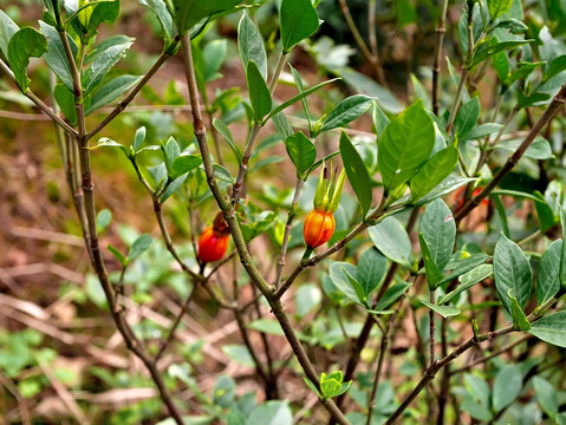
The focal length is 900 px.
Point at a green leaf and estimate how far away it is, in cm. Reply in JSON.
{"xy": [405, 145], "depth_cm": 33.6}
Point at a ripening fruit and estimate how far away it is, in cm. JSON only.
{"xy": [323, 209], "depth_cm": 38.9}
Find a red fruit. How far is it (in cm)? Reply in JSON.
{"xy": [214, 241], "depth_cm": 49.0}
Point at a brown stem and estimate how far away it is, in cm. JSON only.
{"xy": [288, 230], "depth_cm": 41.1}
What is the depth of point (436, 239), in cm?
41.3
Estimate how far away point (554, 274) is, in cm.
40.1
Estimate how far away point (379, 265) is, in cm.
47.2
